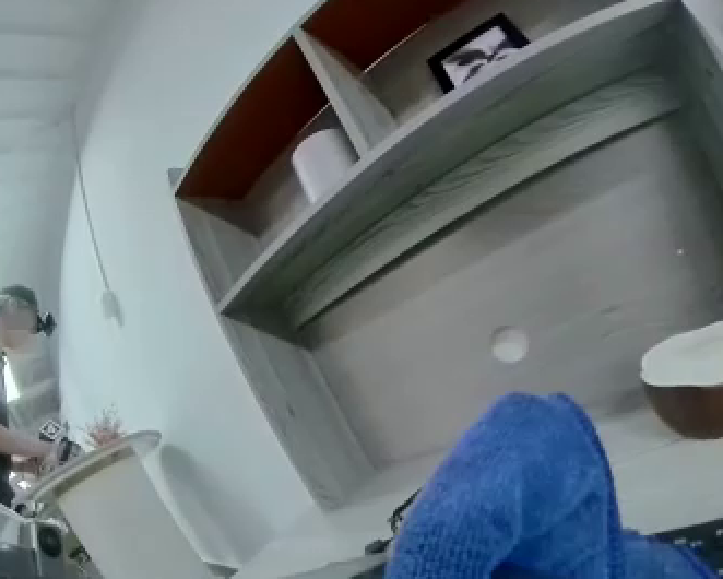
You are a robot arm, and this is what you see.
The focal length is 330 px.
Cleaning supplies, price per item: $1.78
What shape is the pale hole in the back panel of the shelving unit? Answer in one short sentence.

The hole is round.

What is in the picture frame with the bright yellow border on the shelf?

The frame's border is black, not yellow.

Tell me the distance between the surface at (368, 451) and the cloth near (468, 560).

I get 51.5 centimetres.

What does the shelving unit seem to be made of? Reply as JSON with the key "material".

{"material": "wood"}

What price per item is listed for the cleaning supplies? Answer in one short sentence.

The listed price is $1.78 per item.

